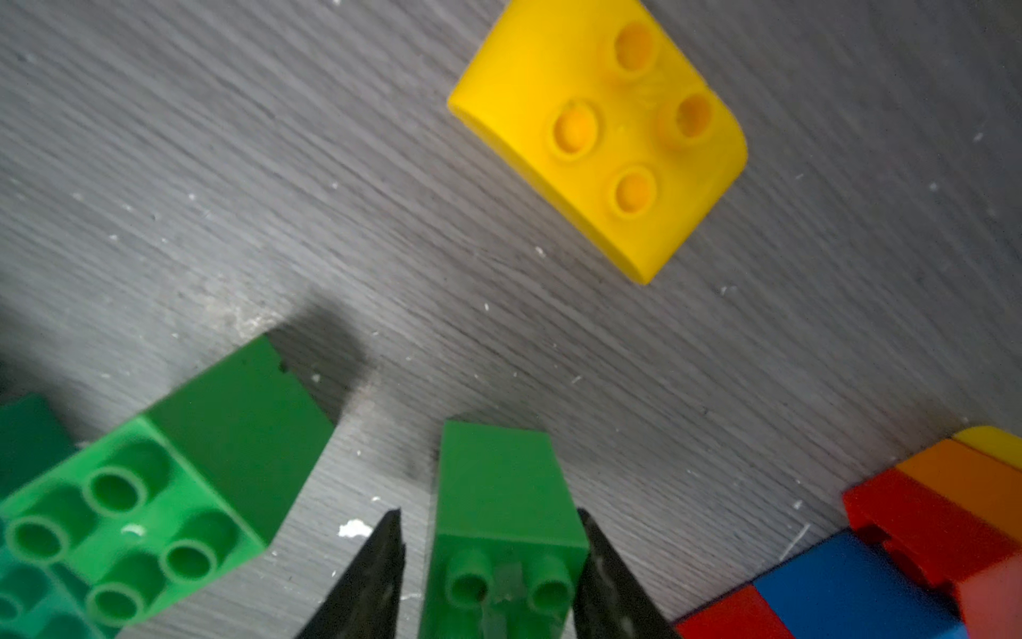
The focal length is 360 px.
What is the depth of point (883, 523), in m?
0.108
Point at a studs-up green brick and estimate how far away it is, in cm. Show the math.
Location: (509, 533)
Edges: (434, 530), (588, 547)
Size in pixels = √((588 - 434)² + (547 - 530)²) = 155 px
Physical size ≈ 3.0 cm
Depth = focal length · physical size / size in pixels = 360 · 3.0 / 155 = 7.0 cm
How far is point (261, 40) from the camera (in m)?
0.076
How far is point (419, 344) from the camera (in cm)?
9.6
